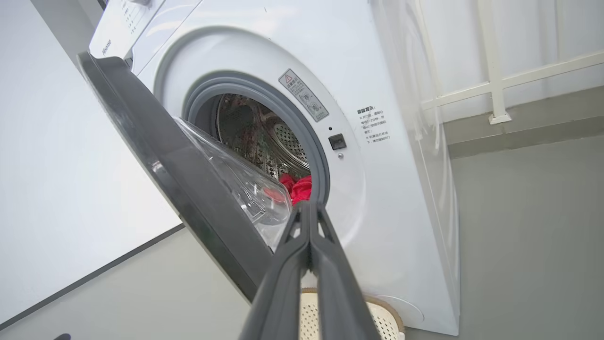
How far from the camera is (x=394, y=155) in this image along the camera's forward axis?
283mm

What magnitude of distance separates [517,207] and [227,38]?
0.794 meters

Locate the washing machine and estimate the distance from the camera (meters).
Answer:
[377,188], 0.320 meters

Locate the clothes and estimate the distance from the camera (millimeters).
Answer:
(297, 186), 522 millimeters

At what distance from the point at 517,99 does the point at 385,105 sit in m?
0.988

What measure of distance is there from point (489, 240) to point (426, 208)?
0.427 metres

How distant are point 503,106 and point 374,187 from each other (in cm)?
86.0

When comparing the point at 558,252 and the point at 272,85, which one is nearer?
the point at 272,85

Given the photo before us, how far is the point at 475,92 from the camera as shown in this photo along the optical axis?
85.9 centimetres

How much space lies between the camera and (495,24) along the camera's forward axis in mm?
766

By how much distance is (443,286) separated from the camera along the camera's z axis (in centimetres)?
36.6

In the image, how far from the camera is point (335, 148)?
0.336m

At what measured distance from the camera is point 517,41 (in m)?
0.763

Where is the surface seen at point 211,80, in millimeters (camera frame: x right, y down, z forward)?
(-142, -142, 366)

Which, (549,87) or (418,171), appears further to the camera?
(549,87)

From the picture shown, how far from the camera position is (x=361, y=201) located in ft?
1.177

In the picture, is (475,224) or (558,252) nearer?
(558,252)

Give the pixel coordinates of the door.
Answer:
(188, 188)

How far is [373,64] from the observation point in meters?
0.240

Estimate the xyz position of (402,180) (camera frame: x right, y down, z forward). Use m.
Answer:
(0.130, 0.014, 0.297)
